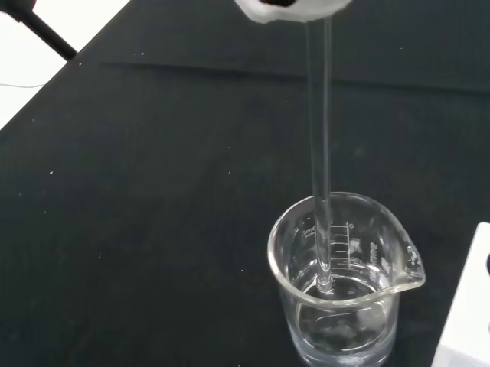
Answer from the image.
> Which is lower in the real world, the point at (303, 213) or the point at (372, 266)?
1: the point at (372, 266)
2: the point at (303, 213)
1
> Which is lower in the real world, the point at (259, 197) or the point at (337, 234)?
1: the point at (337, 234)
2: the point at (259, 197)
2
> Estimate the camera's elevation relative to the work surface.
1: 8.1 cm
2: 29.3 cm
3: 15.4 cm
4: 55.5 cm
2
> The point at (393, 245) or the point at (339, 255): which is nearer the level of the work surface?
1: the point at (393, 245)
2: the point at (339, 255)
2
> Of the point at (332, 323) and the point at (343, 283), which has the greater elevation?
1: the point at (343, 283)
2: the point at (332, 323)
2
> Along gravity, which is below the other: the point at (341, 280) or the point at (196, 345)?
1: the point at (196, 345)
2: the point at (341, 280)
1
